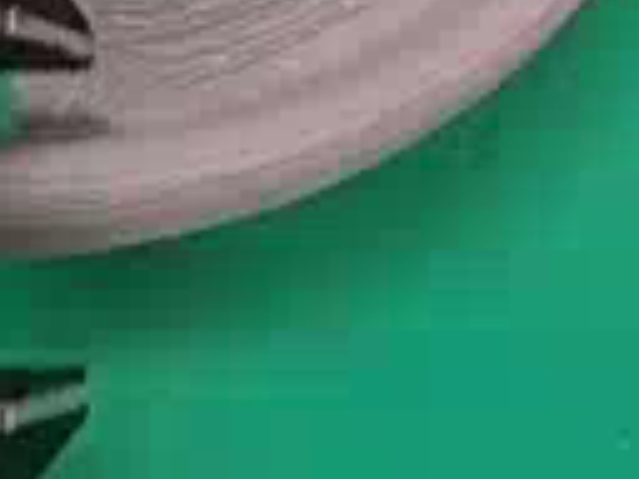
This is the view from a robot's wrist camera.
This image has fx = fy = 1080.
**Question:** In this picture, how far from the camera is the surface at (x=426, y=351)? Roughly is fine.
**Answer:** Approximately 24 centimeters

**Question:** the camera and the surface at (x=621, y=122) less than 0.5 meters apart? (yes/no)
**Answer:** Yes

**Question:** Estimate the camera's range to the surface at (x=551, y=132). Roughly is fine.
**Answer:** Approximately 25 centimeters

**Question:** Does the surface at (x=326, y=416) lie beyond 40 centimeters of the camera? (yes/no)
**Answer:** No

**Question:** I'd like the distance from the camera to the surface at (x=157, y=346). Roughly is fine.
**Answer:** Approximately 22 centimeters

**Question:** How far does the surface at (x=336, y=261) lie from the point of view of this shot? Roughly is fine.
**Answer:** Approximately 23 centimeters

